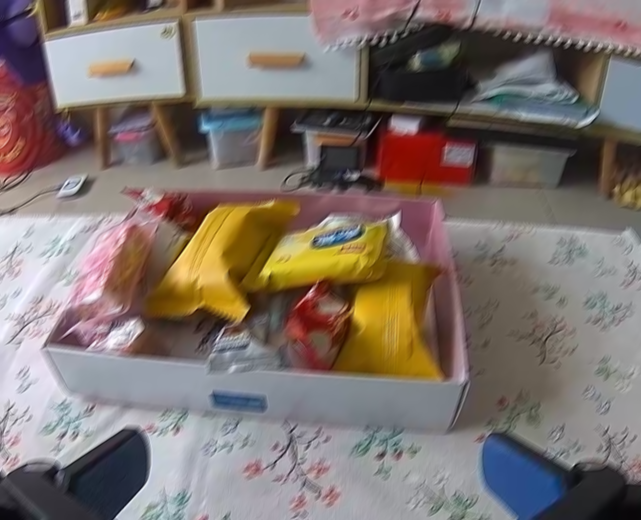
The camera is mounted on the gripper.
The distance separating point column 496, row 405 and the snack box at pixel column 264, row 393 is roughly 14.5 centimetres.
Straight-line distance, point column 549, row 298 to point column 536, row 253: 6.0 centimetres.
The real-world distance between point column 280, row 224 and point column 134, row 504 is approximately 20.4 centimetres.
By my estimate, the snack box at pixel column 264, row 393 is 27.3 centimetres from the camera.
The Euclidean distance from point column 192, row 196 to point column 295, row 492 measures 26.4 centimetres.
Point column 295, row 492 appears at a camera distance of 25.1 centimetres.
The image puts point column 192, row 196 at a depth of 42.3 centimetres.
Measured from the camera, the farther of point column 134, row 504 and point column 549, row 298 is point column 549, row 298.
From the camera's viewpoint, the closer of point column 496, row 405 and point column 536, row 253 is point column 496, row 405.
